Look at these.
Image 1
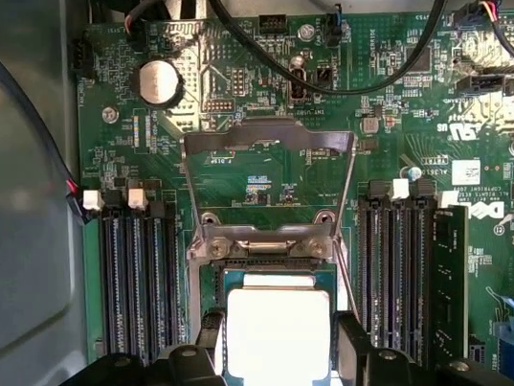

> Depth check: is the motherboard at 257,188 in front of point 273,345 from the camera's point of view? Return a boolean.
false
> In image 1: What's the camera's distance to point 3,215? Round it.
~0.13 m
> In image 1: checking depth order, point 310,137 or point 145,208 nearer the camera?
point 310,137
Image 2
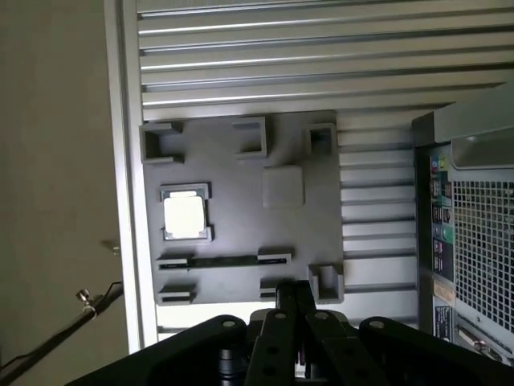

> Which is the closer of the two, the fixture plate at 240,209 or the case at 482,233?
the case
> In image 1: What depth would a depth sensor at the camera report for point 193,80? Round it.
~0.18 m
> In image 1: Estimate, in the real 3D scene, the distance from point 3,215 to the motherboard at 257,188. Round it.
~0.10 m
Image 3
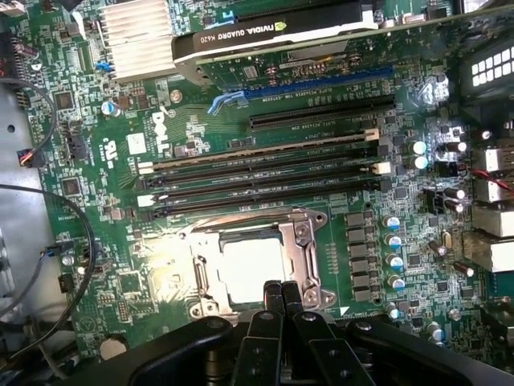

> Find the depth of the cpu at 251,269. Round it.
~0.21 m
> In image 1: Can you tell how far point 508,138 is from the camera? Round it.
~0.18 m
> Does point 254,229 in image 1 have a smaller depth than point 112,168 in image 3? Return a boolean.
true
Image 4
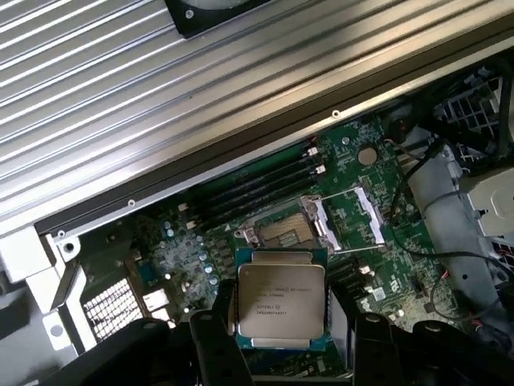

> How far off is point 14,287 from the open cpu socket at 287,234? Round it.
~0.30 m
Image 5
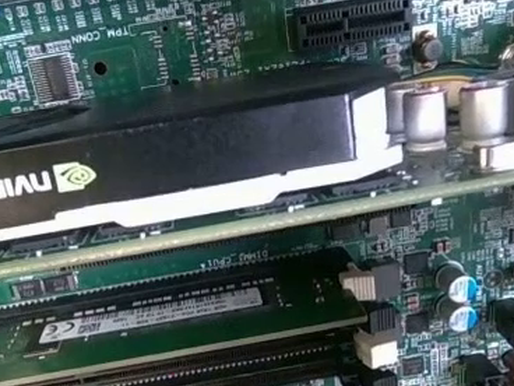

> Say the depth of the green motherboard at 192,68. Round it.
~0.13 m
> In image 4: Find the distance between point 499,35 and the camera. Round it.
~0.19 m
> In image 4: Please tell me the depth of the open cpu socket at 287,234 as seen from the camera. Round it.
~0.34 m
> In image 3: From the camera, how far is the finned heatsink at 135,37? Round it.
~0.20 m
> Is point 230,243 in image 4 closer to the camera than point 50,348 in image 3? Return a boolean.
false
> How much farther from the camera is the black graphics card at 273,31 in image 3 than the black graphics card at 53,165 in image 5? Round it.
0.07 m
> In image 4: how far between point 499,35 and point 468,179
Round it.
~0.13 m
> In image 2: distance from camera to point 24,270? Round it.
~1.17 m
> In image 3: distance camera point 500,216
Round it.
~0.18 m
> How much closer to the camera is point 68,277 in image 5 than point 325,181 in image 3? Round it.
0.07 m
